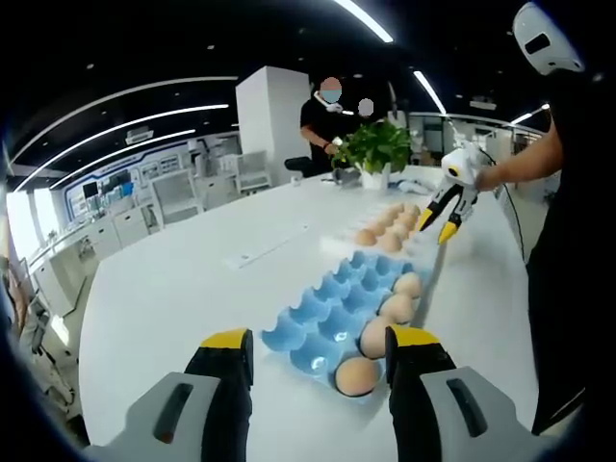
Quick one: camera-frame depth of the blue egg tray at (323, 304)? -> 26.2 cm
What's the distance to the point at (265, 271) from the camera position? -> 39.7 cm
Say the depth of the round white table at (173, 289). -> 34.9 cm
